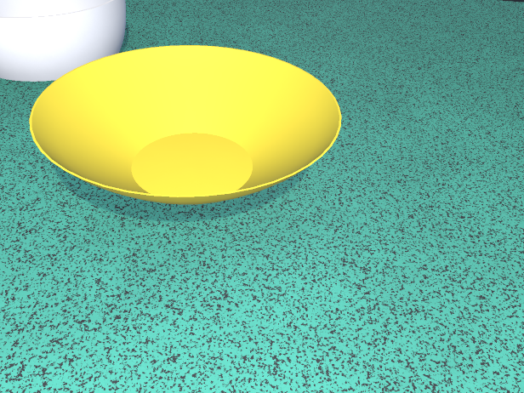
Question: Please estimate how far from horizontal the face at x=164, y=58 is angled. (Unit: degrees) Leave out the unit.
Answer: 49

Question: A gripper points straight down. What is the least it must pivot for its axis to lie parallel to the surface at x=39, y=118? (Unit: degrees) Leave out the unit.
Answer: 37

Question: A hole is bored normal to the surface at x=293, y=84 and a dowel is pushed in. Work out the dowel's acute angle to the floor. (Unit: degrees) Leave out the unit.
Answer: 44

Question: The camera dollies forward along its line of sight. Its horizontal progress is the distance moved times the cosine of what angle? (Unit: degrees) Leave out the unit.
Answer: 39

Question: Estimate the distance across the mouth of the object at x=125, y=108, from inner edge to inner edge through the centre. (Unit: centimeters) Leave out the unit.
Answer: 17

